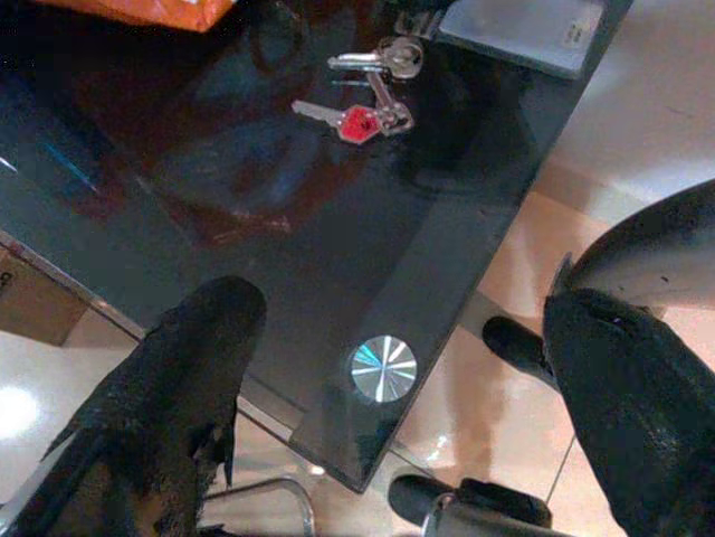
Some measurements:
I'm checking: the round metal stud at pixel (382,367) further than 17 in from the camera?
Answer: no
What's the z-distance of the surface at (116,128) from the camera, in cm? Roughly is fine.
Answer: ~25 cm
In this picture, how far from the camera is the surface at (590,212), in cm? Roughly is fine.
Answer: ~77 cm
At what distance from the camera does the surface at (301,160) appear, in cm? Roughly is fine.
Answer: ~24 cm
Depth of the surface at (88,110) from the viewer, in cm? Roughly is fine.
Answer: ~26 cm
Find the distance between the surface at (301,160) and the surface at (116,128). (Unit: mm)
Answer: ~109 mm
